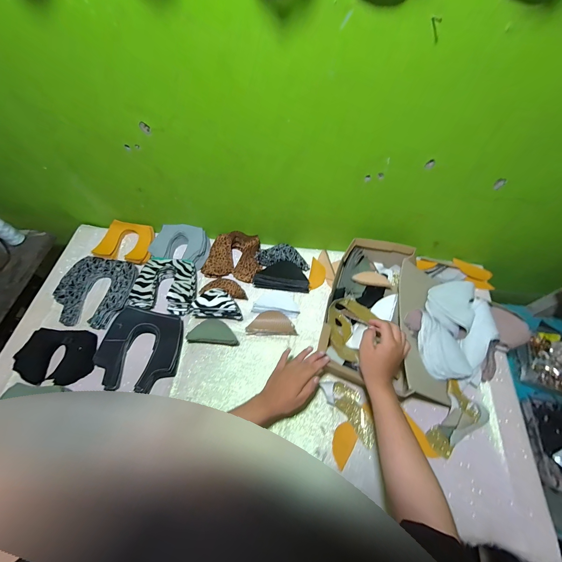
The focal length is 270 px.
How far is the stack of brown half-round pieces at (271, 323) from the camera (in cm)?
67.9
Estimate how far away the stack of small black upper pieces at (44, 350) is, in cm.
64.0
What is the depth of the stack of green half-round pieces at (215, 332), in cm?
65.7
